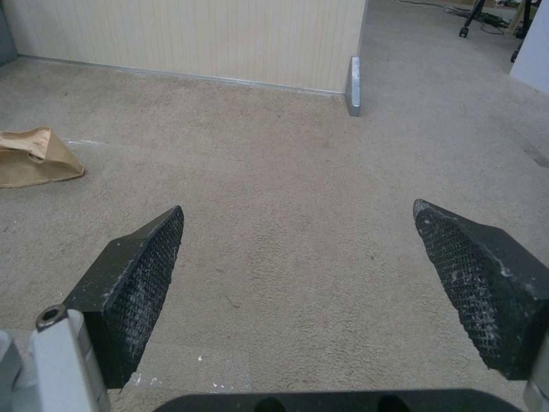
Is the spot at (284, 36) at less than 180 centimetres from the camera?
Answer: yes
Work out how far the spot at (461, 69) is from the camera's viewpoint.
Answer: 141.6 centimetres
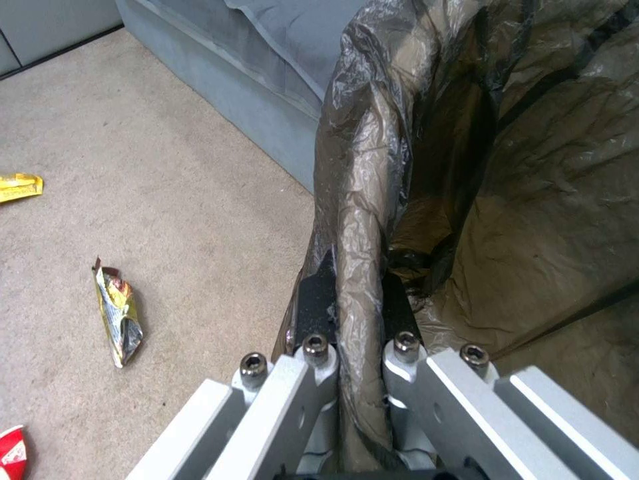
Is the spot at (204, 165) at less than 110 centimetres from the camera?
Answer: yes
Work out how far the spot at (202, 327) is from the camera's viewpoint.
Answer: 59.8 centimetres
